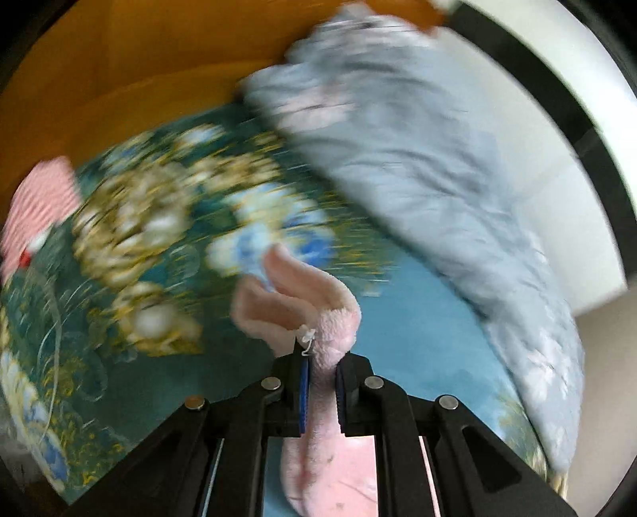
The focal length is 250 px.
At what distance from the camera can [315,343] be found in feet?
0.314

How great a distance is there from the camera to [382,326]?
0.365 meters

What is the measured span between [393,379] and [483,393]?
274mm

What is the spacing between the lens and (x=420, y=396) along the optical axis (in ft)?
1.113

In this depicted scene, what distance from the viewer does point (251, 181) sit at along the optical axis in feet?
1.236

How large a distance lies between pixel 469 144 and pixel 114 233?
721 mm

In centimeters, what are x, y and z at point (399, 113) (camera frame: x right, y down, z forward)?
(17.5, -34.7, 42.6)

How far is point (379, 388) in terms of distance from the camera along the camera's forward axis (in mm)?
71

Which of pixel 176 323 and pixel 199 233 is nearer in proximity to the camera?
pixel 176 323

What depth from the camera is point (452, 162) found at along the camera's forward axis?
45.9cm

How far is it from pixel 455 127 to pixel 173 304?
0.648m

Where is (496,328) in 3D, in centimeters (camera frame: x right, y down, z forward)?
(44.6, 13.7, 48.7)

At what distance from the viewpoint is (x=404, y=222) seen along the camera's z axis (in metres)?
0.449

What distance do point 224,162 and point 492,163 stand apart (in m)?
0.655

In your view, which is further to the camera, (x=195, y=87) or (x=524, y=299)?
(x=524, y=299)

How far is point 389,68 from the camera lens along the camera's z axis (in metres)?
0.386

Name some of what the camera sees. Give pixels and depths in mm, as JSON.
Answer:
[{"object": "pale blue-grey floral quilt", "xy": [418, 158], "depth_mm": 447}]
